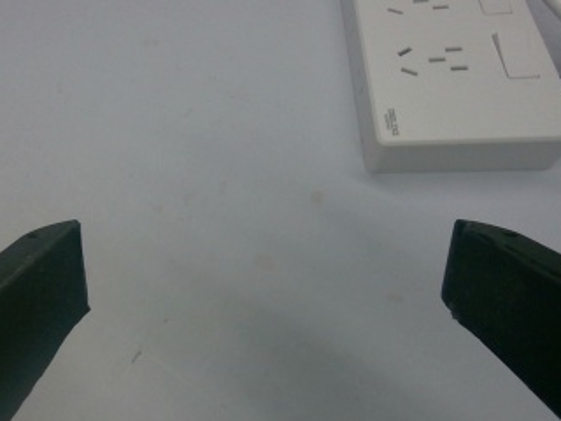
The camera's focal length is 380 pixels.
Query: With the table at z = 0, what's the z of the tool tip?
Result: 6.7 cm.
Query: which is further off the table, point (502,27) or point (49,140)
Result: Point (502,27).
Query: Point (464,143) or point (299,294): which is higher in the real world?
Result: Point (464,143).
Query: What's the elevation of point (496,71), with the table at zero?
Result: 2.6 cm.
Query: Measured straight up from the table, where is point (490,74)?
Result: 2.6 cm.
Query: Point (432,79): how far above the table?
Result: 2.5 cm.
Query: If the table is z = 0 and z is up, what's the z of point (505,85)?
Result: 2.6 cm.
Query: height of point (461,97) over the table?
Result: 2.5 cm.
